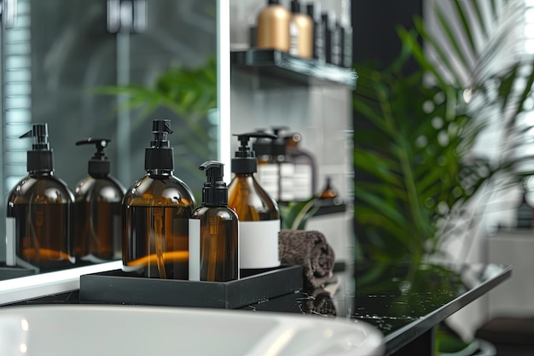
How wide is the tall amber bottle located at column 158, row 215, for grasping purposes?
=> Around 0.08 metres.
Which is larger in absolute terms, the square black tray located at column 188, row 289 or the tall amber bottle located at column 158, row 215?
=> The square black tray.
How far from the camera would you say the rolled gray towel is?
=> Around 1.74 metres.
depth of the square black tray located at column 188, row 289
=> Around 1.53 metres.
